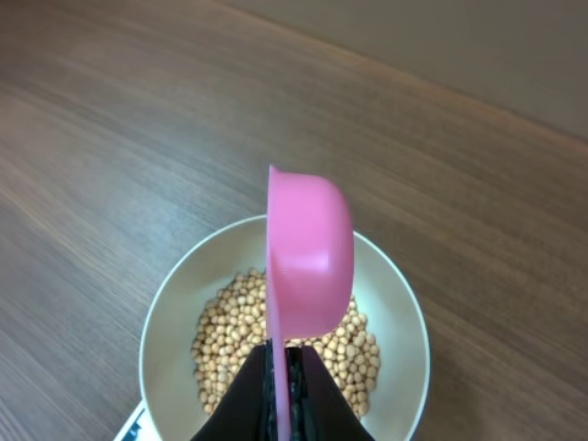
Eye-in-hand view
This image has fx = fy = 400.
distance camera the surface at (31, 382)
Roughly is fine.

33 centimeters

Tell me how far it is between the surface at (263, 168) and the surface at (310, 330). Roughly is fine.

28 centimeters

For this image, determine the depth of the surface at (22, 260). Roughly is fine.

38 centimeters

